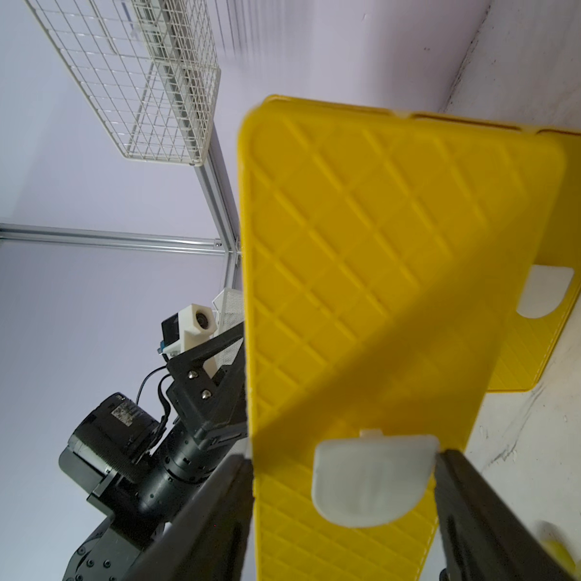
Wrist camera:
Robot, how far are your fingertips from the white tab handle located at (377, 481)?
1.1 cm

